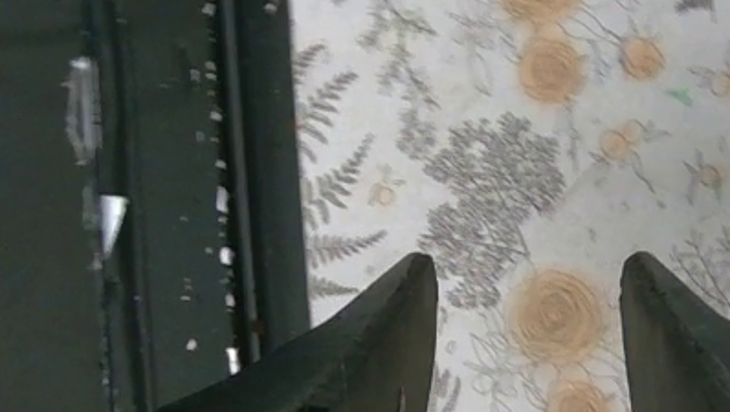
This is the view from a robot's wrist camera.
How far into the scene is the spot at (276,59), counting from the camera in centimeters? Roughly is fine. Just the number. 38
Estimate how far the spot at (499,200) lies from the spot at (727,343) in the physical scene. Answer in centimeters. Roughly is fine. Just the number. 25
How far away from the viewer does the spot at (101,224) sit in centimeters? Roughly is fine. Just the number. 40
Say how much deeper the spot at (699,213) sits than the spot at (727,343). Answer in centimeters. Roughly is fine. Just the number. 22
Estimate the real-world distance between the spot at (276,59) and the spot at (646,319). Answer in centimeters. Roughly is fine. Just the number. 29
